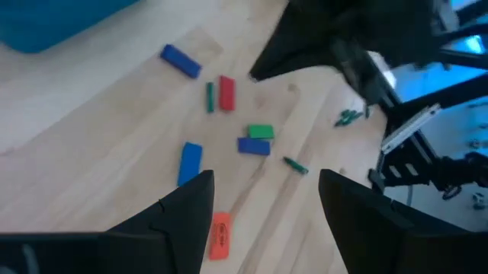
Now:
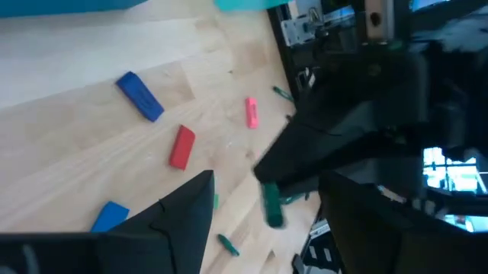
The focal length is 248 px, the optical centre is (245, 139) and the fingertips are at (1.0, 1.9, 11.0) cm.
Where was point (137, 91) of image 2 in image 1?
[178, 58]
